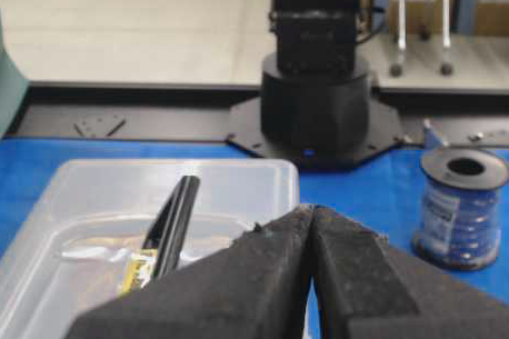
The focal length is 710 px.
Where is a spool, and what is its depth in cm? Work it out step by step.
Location: (462, 207)
Endpoints: (422, 195), (500, 209)
Size in the image = √((500 − 422)² + (209 − 195)²) = 79 px
True size ≈ 6.7 cm
Distance from the camera = focal length × true size / size in the image = 710 × 6.7 / 79 = 60.2 cm
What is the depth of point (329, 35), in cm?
71.9
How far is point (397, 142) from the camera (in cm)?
79.9
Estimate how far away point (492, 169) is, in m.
0.601
